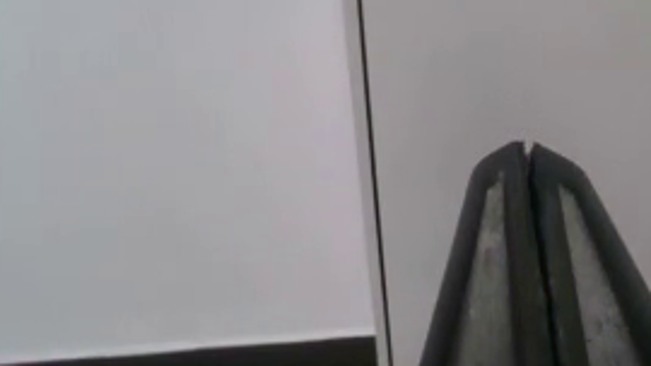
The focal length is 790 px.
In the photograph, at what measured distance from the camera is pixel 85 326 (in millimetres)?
1020

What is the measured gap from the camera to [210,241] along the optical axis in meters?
0.93

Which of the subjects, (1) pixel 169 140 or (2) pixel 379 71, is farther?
(1) pixel 169 140

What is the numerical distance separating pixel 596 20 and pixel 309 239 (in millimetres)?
526

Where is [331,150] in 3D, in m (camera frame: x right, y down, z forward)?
(0.009, -0.034, 0.853)

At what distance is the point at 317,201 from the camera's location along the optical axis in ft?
2.94

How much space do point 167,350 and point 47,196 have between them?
0.26 metres

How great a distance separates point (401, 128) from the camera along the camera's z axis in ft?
1.69

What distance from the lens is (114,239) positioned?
0.93 metres

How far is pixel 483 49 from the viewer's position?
48.0cm

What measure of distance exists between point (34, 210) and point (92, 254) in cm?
8.0

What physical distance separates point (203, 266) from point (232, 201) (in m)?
0.11

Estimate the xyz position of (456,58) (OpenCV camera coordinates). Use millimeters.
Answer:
(82, -77, 484)

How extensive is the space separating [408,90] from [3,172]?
53.8cm

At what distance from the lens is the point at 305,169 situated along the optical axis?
86.8cm

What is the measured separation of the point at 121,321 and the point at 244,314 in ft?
0.48

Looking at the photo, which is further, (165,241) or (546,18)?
(165,241)

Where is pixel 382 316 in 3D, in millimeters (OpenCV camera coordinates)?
(45, 105, 619)

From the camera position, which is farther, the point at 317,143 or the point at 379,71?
the point at 317,143

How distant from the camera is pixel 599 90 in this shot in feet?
1.64

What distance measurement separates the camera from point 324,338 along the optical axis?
1029 millimetres
